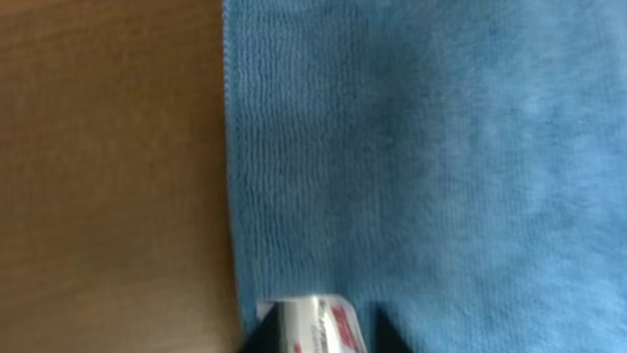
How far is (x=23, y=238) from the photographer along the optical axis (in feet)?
0.458

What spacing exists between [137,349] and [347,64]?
0.381 feet

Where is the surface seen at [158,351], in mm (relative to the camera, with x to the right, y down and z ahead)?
(-50, 56, 139)

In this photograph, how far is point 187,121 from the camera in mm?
145

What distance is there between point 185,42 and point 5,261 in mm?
92

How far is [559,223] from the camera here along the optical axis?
0.147 meters

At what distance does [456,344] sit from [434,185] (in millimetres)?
53

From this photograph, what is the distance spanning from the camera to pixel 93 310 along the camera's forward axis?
139 millimetres

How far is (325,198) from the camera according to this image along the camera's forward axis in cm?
14.0

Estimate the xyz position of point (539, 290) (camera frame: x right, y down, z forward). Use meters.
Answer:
(0.077, 0.039, 0.142)

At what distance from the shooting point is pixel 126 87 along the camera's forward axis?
0.475 ft

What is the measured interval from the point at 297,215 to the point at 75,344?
8.2cm

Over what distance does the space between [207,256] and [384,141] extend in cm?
7.0

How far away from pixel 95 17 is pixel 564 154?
0.171 metres

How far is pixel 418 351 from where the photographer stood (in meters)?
0.137

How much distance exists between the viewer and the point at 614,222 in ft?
0.487

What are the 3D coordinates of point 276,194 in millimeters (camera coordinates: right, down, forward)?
(-12, 6, 140)

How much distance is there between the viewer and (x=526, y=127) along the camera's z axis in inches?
5.92
